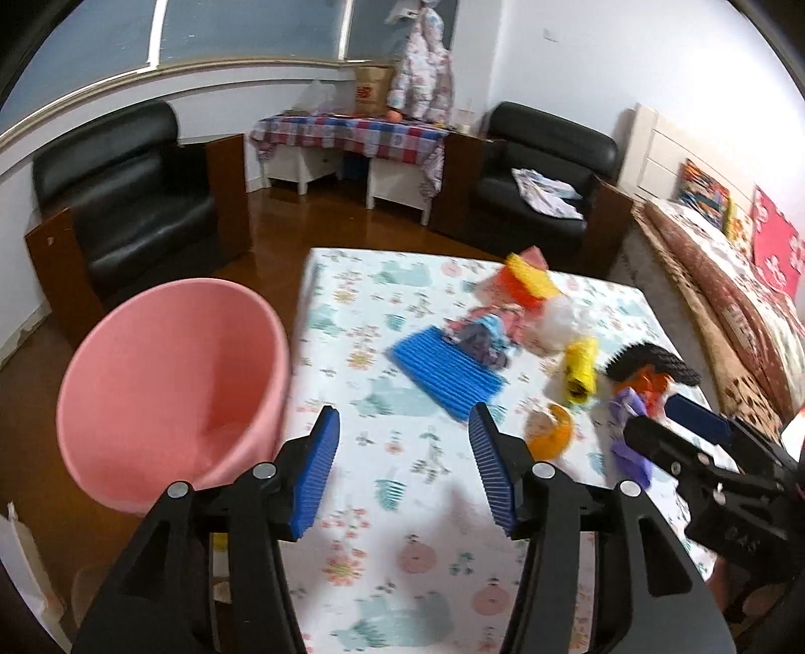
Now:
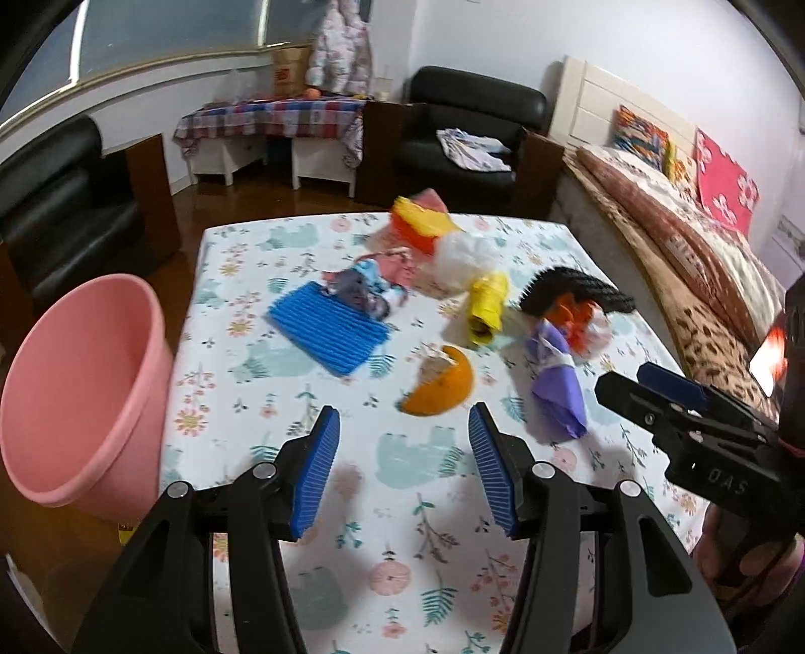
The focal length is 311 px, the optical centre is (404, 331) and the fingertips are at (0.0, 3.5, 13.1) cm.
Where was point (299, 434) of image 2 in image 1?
[422, 471]
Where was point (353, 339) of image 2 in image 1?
[473, 388]
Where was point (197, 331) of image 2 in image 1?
[316, 357]
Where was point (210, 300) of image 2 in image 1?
[327, 326]
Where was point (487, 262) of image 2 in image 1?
[588, 330]
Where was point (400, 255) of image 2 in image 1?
[514, 313]
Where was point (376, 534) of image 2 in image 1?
[485, 563]
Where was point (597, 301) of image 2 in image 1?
[672, 375]
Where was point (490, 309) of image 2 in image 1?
[588, 373]
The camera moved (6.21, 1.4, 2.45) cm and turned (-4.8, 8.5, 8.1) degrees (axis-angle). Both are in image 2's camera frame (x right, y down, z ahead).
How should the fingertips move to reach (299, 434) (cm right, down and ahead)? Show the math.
Match in image 1: (422, 471)
Lens distortion: too large to triangulate
Estimated depth ~ 18.1 cm
Right of the camera ~ -6.6 cm
Down from the camera ~ 6.5 cm
Offset = (right, down, depth) - fingertips = (-6.6, 6.5, 18.1) - (0.0, 3.5, 13.1) = (-6.6, 3.0, 5.0) cm
Between the fingers? no
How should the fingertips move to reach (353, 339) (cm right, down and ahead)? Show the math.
Match in image 1: (473, 388)
Lens distortion: small
Corrected for the turn = (473, 388) rotated by (4.8, -8.5, -8.1) degrees = (431, 354)
Parallax in x = 431 - 353 = 78 px
Pixels from centre = 431 - 404 = 27 px
Depth = (focal length * move right - pixels from centre * move ahead) / parallax = (311 * 6.21 - 27 * 2.45) / 78 = (1931.31 - 66.15) / 78 = 1865.16 / 78 = 23.9 cm
Right of the camera = (x - centre x) * depth / focal length = (353 - 404) * 23.9 / 311 = -3.9 cm
Down from the camera = (y - centre y) * depth / focal length = (339 - 331) * 23.9 / 311 = 0.6 cm
Offset = (right, down, depth) - fingertips = (-3.9, 0.6, 23.9) - (0.0, 3.5, 13.1) = (-3.9, -2.9, 10.8) cm
Between the fingers? no
